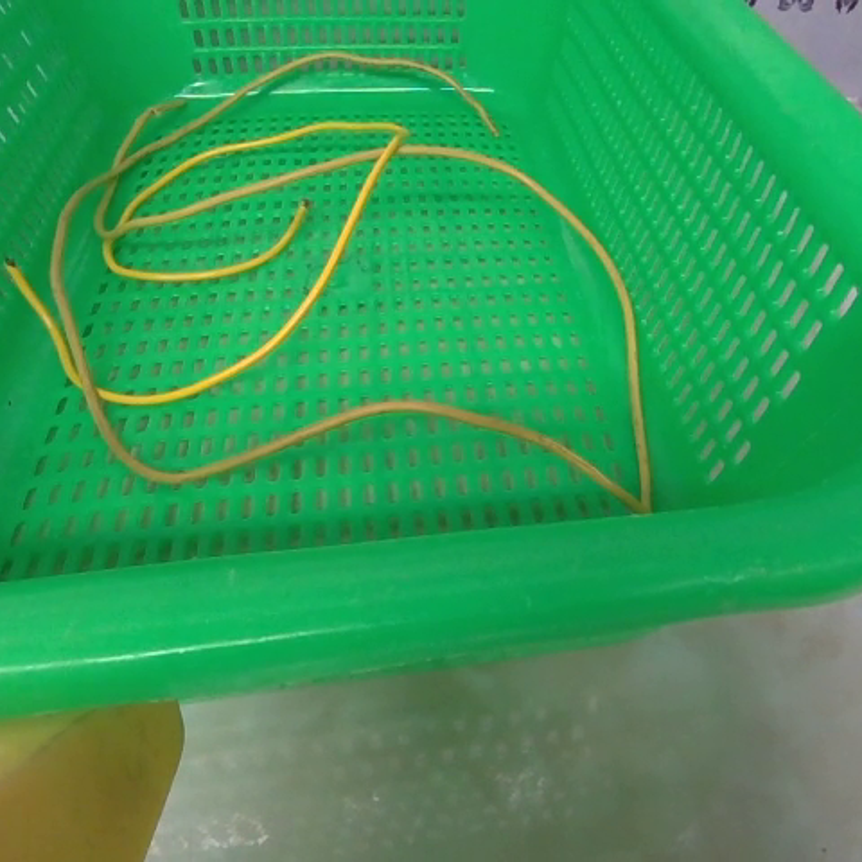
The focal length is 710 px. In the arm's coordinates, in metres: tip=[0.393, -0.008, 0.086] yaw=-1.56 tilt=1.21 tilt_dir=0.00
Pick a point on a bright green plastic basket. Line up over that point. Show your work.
Bright green plastic basket: pixel (489, 593)
Where the gripper would land: (529, 705)
Error right in the picture ≈ -0.005 m
Error up in the picture ≈ 0.004 m
Picture right, in the arm's axes = (cos(yaw), sin(yaw)) = (cos(-1.56), sin(-1.56)) = (0.011, -1.000)
Picture up, in the arm's axes = (-sin(yaw), cos(yaw)) = (1.000, 0.011)
Move = error right · picture right + error up · picture up = -0.005 · (0.011, -1.000) + 0.004 · (1.000, 0.011) = (0.004, 0.005) m
Goal = tip + move = (0.393, -0.008) + (0.004, 0.005) = (0.397, -0.003) m
Length of the move = √(0.004² + 0.005²) = 0.006 m
Lined up before the move (within 0.02 m)? 0.006 < 0.02, so yes
